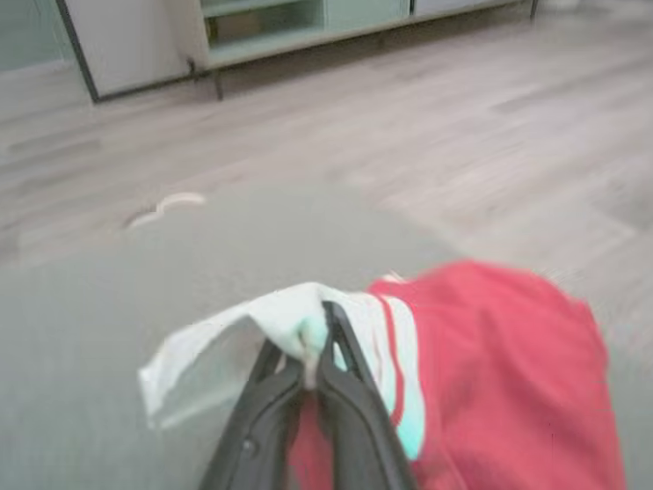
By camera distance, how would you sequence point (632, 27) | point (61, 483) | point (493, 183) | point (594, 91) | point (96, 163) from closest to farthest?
point (61, 483)
point (493, 183)
point (96, 163)
point (594, 91)
point (632, 27)

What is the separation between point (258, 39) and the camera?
190.5 centimetres

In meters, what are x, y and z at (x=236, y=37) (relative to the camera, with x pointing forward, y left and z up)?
(1.940, 0.392, 0.896)

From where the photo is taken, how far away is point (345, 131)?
150.7cm

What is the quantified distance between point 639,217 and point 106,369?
1159mm

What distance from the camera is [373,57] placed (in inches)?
84.37

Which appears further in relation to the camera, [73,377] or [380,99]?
[380,99]

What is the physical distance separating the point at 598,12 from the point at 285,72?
1898mm

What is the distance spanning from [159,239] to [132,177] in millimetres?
1035

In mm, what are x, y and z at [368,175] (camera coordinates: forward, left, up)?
(1256, -117, 194)

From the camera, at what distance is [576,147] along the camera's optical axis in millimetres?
1321

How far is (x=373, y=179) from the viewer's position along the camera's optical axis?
1238 mm

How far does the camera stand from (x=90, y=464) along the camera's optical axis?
0.24 metres

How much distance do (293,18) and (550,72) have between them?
111.5cm

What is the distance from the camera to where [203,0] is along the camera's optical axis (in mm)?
1714

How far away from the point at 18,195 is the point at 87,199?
0.876ft

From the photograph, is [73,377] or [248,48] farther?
[248,48]

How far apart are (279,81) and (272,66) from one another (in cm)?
24.9

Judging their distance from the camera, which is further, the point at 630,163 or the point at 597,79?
the point at 597,79

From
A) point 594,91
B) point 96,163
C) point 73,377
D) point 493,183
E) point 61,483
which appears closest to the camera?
point 61,483

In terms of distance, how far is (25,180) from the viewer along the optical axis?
138.9 centimetres

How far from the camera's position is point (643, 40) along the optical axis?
213.9 centimetres

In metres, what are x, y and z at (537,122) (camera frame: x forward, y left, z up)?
(1.467, -0.680, 0.392)
